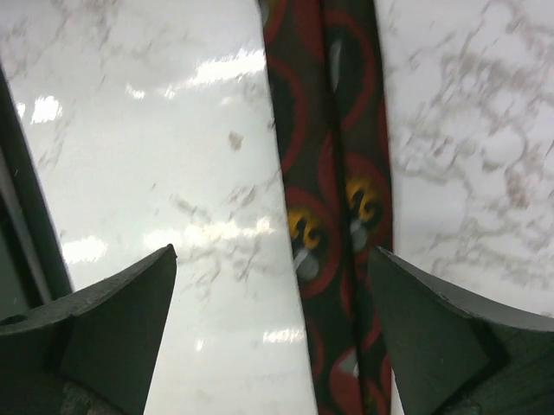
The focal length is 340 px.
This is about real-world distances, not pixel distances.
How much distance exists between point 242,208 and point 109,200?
91 mm

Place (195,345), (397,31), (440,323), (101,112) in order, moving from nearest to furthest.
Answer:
(440,323) < (397,31) < (101,112) < (195,345)

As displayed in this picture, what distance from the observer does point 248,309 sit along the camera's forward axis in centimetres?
23.4

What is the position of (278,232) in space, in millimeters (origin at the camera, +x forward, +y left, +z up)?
(218, -2, -15)

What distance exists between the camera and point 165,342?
247mm

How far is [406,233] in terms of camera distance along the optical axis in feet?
0.687

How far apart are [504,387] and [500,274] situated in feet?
0.579

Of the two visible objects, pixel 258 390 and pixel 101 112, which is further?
pixel 258 390

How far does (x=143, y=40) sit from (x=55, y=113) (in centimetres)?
7.6

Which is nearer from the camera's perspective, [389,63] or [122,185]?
[389,63]

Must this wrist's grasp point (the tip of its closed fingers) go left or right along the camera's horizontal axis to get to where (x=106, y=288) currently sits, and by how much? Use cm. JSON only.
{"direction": "left", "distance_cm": 4.7}

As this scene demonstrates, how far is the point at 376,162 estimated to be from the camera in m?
0.194

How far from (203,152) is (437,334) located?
0.166m

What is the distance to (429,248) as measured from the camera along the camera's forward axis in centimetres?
21.0

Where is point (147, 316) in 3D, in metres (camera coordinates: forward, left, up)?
(0.115, 0.044, -0.037)

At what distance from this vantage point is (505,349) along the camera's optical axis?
61 mm

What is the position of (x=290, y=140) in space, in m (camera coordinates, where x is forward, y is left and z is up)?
(0.191, -0.008, 0.038)

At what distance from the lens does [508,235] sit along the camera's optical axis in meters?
0.203

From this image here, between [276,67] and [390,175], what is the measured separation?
90mm

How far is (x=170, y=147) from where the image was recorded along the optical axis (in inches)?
8.37

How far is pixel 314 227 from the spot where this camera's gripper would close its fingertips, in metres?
0.056

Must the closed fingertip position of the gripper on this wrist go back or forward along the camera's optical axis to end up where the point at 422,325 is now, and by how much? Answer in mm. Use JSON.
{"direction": "back", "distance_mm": 54}

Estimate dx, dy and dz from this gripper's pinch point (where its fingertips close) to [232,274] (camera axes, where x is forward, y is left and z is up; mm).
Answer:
(80, 27, -24)

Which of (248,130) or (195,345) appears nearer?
(248,130)

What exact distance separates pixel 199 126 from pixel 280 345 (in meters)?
0.158

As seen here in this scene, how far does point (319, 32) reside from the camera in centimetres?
17.8

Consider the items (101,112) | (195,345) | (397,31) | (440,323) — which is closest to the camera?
(440,323)
